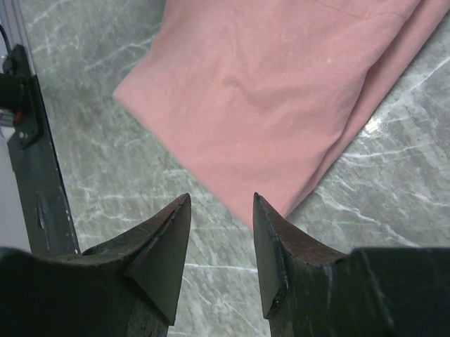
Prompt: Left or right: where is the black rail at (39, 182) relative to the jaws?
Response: left

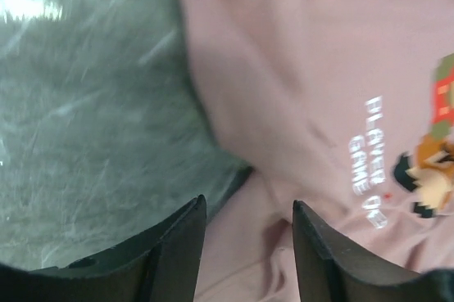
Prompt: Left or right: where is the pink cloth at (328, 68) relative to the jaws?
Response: right

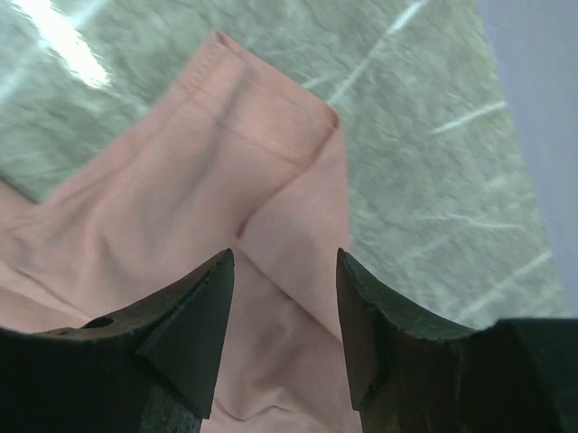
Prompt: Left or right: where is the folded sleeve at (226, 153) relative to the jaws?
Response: left

